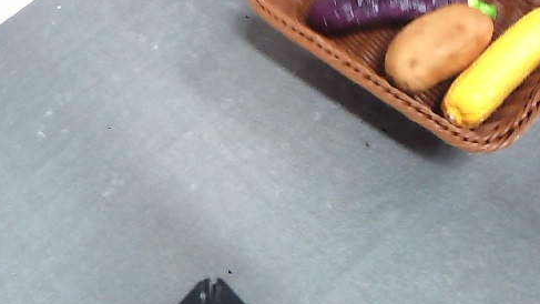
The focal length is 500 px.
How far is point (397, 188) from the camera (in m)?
0.49
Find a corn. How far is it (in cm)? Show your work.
Location: (480, 90)
Edge pixels: (488, 49), (521, 81)
Span in the image = sqrt((521 - 488)^2 + (81 - 49)^2) = 46 px
Real span ≈ 4.1 cm
Distance from the camera = focal length * real span / span in the image = 500 * 4.1 / 46 = 44.6 cm
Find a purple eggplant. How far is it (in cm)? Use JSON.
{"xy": [362, 9], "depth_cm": 53.5}
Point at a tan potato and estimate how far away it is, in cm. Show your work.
Location: (438, 46)
Edge pixels: (423, 15), (453, 75)
Span in the image = sqrt((453 - 423)^2 + (75 - 15)^2) = 67 px
Real span ≈ 6.9 cm
Distance from the camera = focal length * real span / span in the image = 500 * 6.9 / 67 = 51.5 cm
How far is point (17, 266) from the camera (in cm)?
53.7
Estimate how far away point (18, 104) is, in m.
0.66
